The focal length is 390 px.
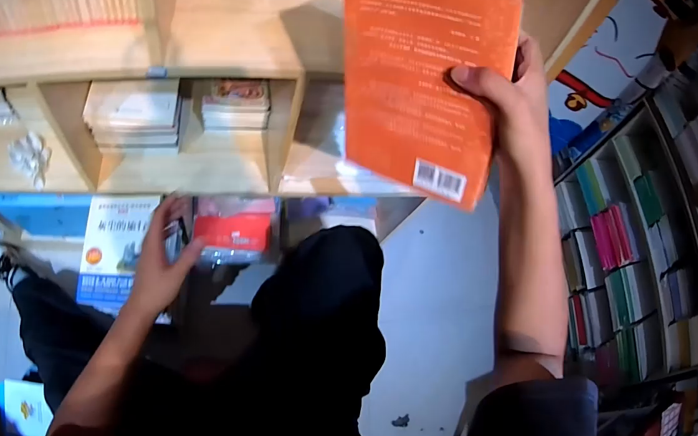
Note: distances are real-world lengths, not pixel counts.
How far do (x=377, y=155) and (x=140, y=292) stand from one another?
33.0cm

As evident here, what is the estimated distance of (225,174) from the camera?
811mm

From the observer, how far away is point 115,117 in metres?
0.614

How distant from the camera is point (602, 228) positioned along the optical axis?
1.154 meters

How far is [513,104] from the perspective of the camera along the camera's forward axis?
0.942ft

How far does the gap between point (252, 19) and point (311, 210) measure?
0.700 meters

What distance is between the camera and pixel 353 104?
375 mm

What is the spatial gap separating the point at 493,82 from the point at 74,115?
680 mm

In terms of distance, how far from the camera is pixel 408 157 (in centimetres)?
38.6

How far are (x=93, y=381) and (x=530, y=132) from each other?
0.523 metres

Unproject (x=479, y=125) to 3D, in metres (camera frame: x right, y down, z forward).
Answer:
(0.121, -0.078, 0.325)

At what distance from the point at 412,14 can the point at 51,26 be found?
20.49 inches

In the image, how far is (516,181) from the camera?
0.337m

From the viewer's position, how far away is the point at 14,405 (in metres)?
0.586

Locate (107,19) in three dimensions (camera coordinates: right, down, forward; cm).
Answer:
(-34.0, -29.5, 42.5)

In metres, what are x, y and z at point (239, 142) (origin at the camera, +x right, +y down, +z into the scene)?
(-0.247, -0.172, 0.836)

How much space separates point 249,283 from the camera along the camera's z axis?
3.859ft
